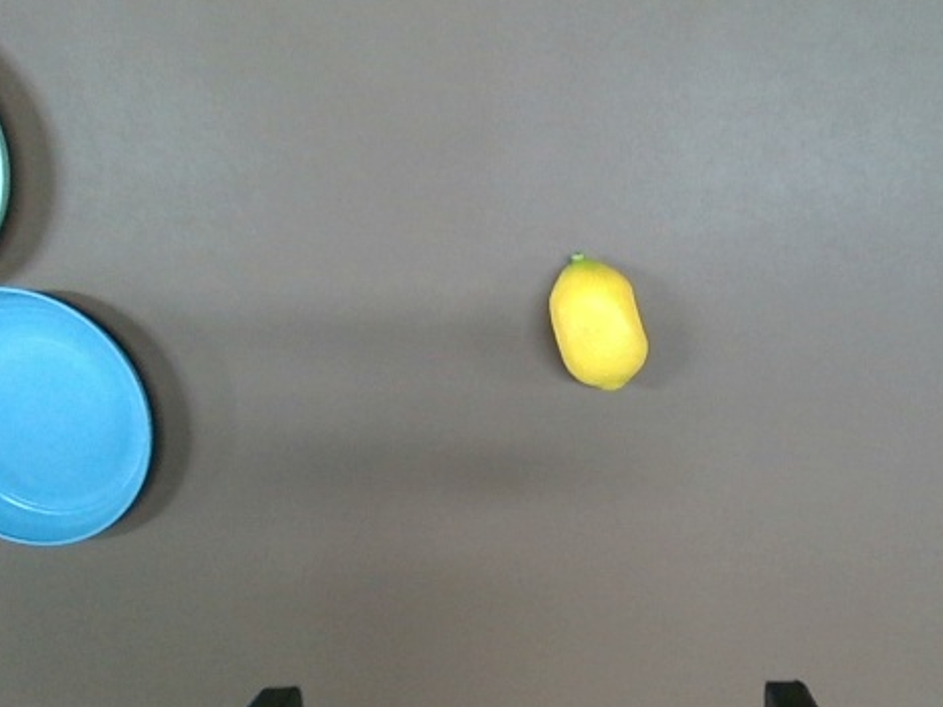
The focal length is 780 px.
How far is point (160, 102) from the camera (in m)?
0.54
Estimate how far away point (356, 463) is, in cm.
59.0
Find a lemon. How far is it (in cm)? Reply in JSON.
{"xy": [598, 330], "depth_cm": 49.1}
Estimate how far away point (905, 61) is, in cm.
49.9
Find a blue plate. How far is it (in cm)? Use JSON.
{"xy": [43, 405], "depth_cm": 58.7}
